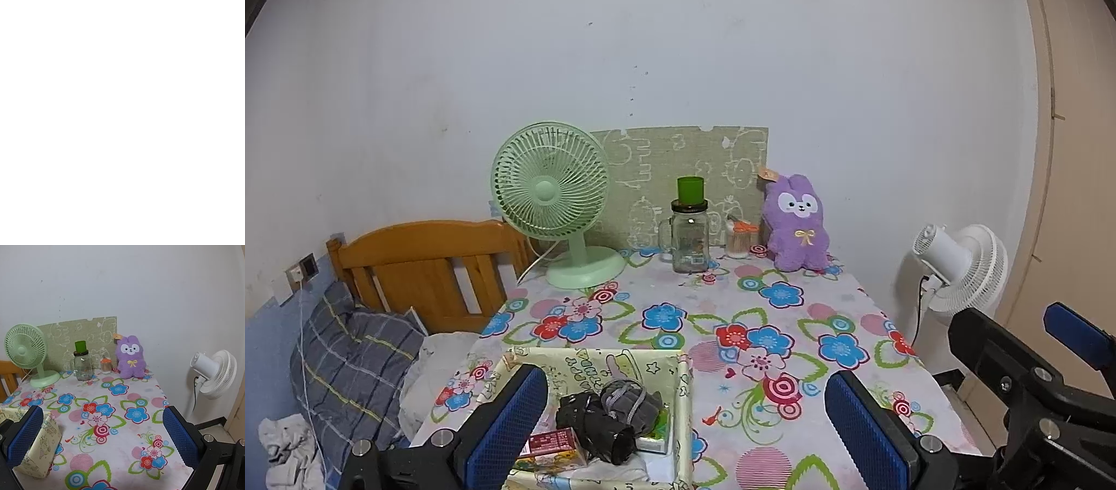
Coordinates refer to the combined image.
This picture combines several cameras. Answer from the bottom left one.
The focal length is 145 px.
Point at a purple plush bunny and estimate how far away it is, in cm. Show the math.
Location: (131, 357)
Edges: (116, 357), (142, 354)
Span in the image = sqrt((142 - 116)^2 + (357 - 354)^2) = 26 px
True span: about 13.0 cm
Depth = focal length * true span / span in the image = 145 * 13.0 / 26 = 72.5 cm
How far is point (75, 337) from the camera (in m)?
0.76
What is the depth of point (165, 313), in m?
0.69
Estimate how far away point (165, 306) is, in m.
0.67
